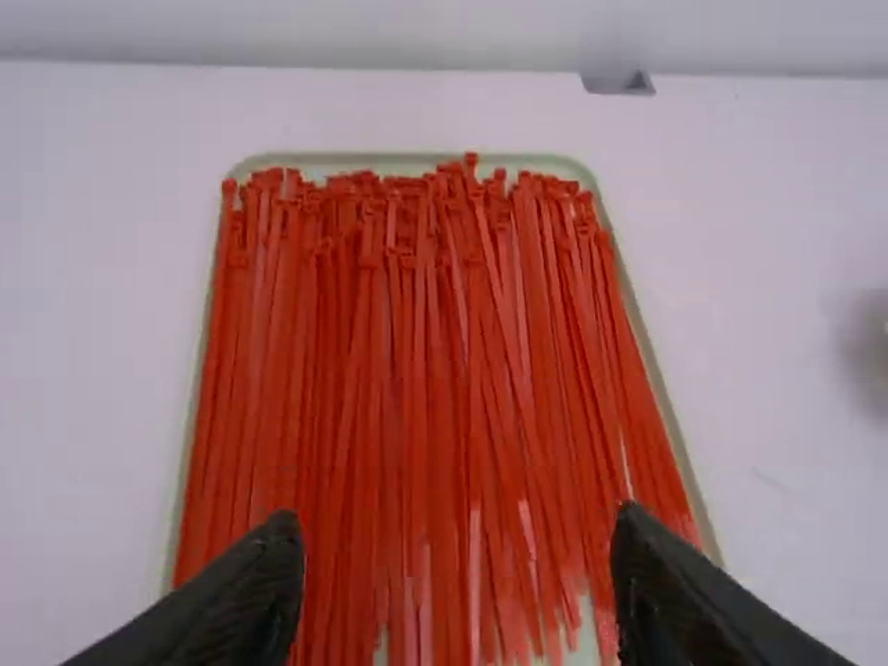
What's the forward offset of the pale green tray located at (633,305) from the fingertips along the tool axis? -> About 24.9 centimeters
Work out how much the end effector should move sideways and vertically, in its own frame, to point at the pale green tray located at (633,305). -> Right by 11.2 centimeters; down by 6.1 centimeters
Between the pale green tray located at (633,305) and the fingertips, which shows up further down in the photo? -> The fingertips
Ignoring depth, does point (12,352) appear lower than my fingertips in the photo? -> No
